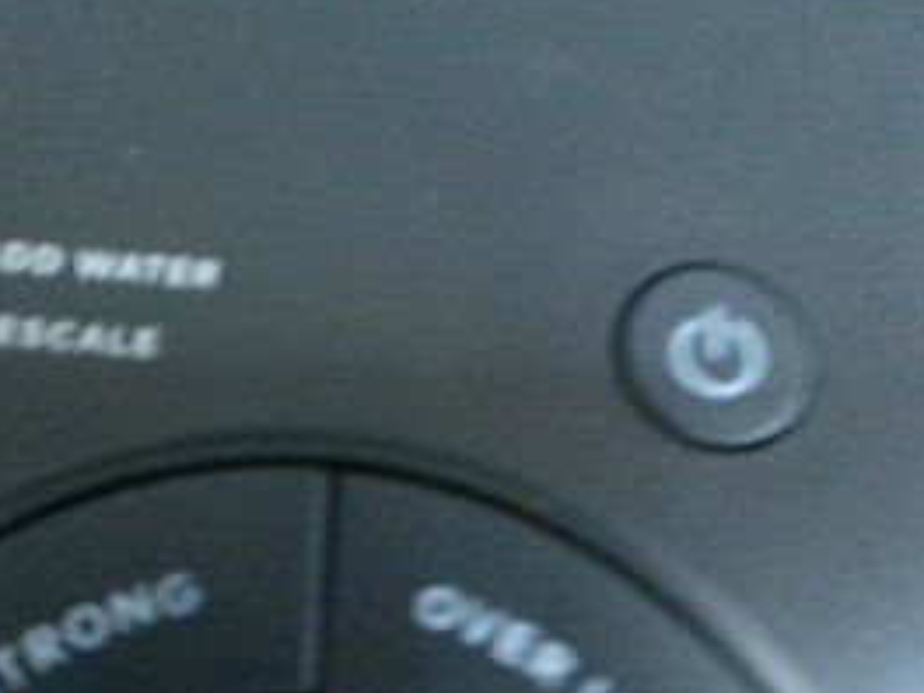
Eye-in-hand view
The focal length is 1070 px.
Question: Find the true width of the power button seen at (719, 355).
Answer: about 12 mm

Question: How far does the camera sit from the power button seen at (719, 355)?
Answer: about 67 mm

